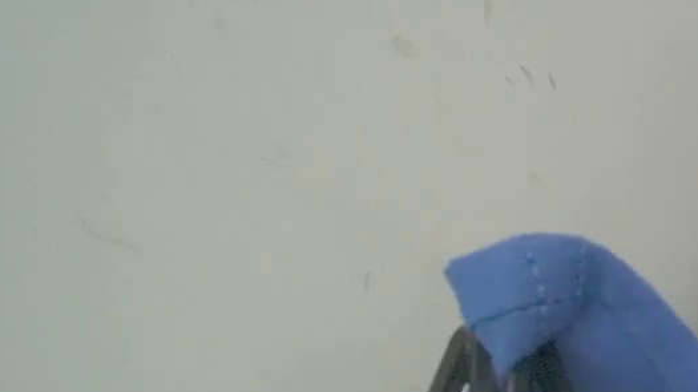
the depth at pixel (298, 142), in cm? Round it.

approx. 42 cm

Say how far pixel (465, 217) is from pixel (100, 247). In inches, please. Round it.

approx. 9 in

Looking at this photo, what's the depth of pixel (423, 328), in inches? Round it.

approx. 19 in

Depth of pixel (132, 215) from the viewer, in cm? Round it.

approx. 41 cm

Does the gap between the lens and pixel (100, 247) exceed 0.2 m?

yes

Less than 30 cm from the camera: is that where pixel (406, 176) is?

no

